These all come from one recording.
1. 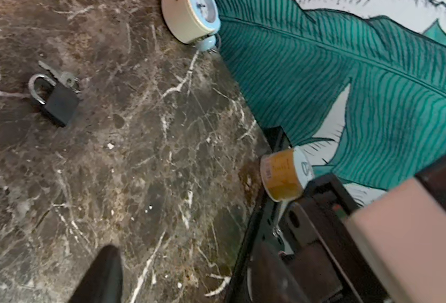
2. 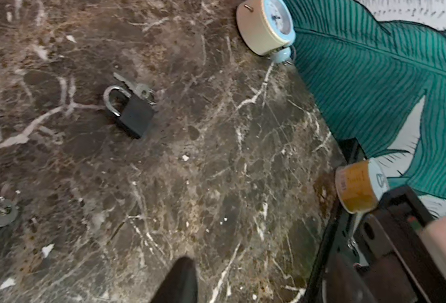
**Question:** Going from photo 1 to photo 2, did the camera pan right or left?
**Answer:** left

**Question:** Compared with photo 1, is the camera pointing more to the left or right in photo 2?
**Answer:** left

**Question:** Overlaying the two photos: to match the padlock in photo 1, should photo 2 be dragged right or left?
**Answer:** left

